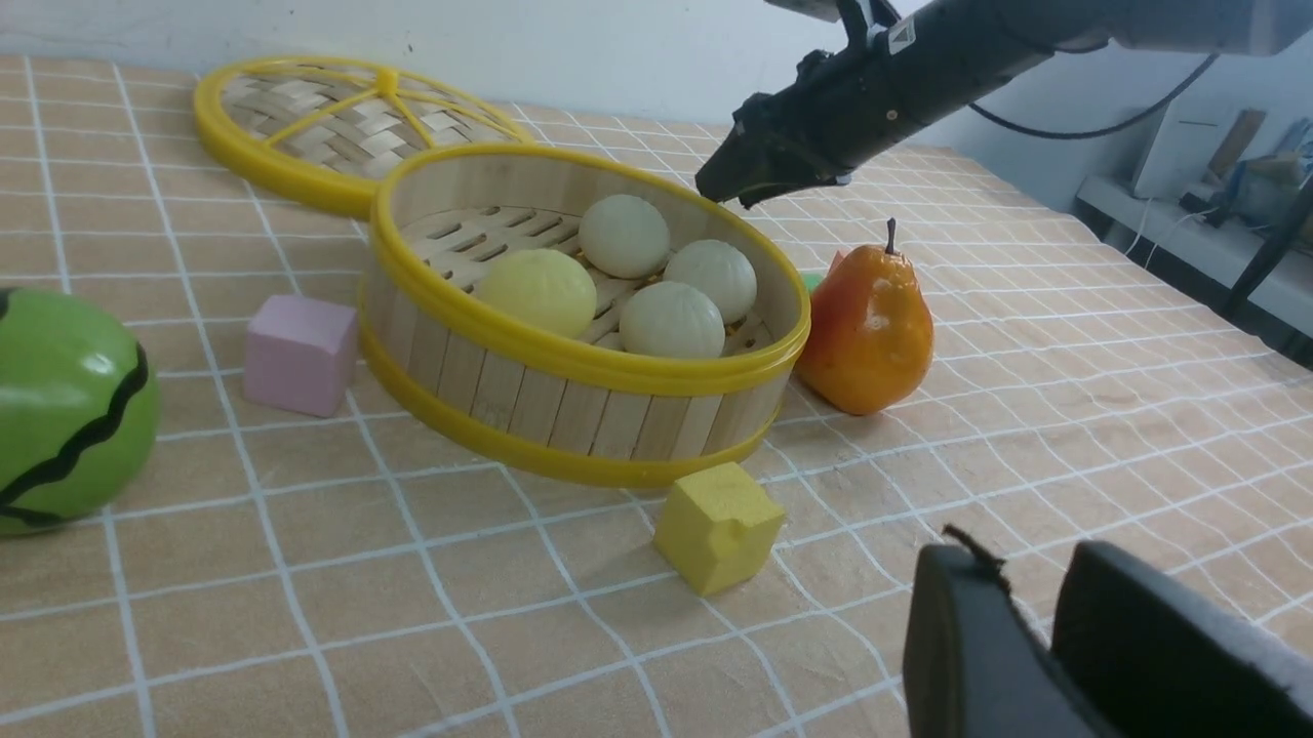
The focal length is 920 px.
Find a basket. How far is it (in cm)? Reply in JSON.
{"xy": [599, 416], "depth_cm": 38.5}
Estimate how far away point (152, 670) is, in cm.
27.0
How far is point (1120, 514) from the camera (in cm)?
52.0
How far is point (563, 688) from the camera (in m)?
0.308
